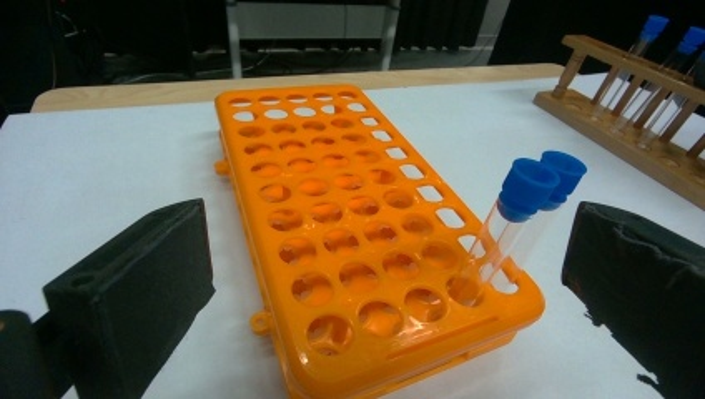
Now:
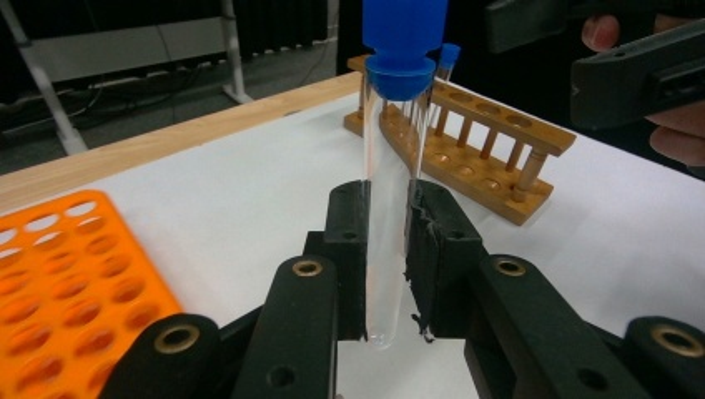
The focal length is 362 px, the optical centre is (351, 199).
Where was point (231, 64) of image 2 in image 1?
[384, 51]
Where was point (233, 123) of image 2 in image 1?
[424, 81]
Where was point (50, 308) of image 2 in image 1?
[345, 146]
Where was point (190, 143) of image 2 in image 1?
[389, 88]
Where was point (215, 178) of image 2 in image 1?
[420, 113]
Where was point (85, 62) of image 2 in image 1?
[267, 26]
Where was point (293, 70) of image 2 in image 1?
hidden
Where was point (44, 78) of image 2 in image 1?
[235, 34]
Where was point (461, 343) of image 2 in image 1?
hidden
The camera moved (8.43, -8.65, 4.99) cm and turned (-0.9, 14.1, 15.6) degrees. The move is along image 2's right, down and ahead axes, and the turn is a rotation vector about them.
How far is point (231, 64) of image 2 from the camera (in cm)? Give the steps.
Same point in image 1: (384, 51)
Lens distortion: small
Corrected for the turn = (384, 51) rotated by (0.9, -14.1, -15.6) degrees = (252, 50)
Disparity in x = 252 - 231 = 21 px
Pixels from centre = 252 - 351 = -99 px
Depth = (focal length * move right - pixels from centre * move ahead) / disparity = (362 * 8.43 - (-99) * 4.99) / 21 = (3051.66 - (-494.01)) / 21 = 3545.67 / 21 = 168.8 cm
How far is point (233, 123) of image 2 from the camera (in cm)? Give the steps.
Same point in image 1: (424, 81)
Lens distortion: small
Corrected for the turn = (424, 81) rotated by (0.9, -14.1, -15.6) degrees = (300, 72)
Disparity in x = 300 - 233 = 67 px
Pixels from centre = 300 - 351 = -51 px
Depth = (focal length * move right - pixels from centre * move ahead) / disparity = (362 * 8.43 - (-51) * 4.99) / 67 = (3051.66 - (-254.49)) / 67 = 3306.15 / 67 = 49.3 cm
